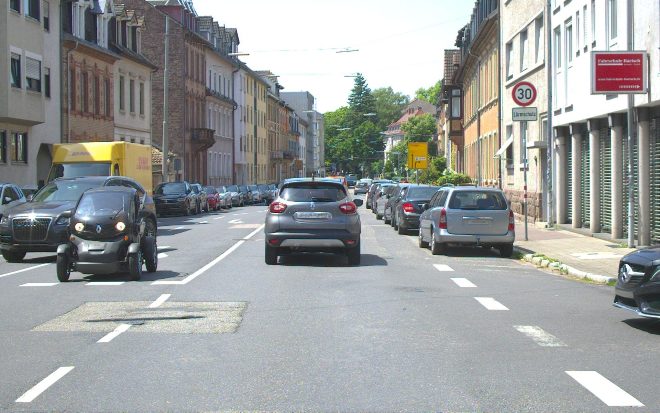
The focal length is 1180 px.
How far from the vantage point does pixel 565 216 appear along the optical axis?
109 feet

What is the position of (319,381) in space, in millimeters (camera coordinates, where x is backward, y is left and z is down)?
(-9167, 62, 1382)

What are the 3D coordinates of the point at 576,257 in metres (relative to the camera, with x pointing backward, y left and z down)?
(-21.98, -4.64, 1.03)

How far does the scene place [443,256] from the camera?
954 inches

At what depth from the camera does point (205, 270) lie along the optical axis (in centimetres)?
1948

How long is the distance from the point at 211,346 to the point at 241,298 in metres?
4.30

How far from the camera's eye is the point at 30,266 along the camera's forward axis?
836 inches

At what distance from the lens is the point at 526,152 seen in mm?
41168

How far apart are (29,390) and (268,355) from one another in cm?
249

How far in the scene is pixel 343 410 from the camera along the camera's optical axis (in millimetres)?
7975

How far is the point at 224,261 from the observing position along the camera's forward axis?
22.2 meters

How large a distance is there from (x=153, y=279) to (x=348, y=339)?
692 centimetres

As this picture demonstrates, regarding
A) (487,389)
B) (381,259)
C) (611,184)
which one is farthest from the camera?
(611,184)

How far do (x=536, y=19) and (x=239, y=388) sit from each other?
31.3 metres

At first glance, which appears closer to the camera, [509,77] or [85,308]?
[85,308]

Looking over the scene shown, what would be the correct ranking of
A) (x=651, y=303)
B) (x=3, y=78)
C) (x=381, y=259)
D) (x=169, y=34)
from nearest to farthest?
(x=651, y=303) < (x=381, y=259) < (x=3, y=78) < (x=169, y=34)

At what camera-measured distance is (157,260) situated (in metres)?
19.5

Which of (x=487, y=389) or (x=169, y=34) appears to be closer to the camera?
(x=487, y=389)

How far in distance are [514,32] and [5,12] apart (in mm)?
18629

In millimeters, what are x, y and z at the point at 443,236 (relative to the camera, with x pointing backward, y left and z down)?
(-24573, -2415, 713)

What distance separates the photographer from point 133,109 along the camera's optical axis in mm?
62128

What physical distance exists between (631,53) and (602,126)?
3.75 m
